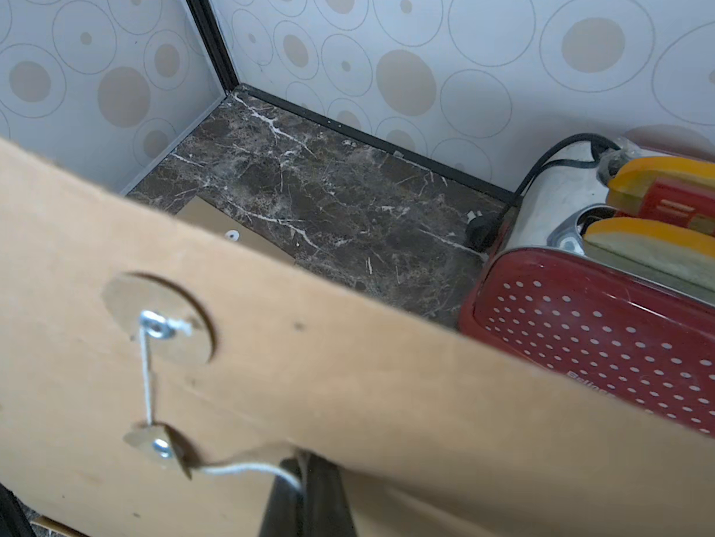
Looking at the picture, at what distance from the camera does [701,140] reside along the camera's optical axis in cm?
46.0

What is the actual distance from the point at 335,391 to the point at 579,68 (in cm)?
52.3

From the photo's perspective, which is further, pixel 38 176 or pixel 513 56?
pixel 513 56

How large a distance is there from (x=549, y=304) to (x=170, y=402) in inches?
14.05

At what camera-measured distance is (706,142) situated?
46.0 cm

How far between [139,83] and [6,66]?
8.60 inches

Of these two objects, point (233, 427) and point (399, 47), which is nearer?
point (233, 427)

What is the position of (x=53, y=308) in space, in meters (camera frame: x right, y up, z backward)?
(-0.071, -0.009, -0.083)

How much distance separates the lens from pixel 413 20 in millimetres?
531

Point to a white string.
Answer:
[239,468]

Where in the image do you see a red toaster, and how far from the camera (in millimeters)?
(627, 354), 370 millimeters

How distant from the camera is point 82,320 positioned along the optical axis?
0.271ft

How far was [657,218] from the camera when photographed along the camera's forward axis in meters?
0.34

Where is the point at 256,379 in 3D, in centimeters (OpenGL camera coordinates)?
(-2.1, -2.1, -7.9)

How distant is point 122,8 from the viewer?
615 mm

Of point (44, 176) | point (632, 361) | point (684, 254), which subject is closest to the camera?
point (44, 176)

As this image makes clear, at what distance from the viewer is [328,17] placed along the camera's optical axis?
23.55 inches

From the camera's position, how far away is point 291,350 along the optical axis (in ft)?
0.23

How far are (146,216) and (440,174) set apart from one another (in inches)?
24.88
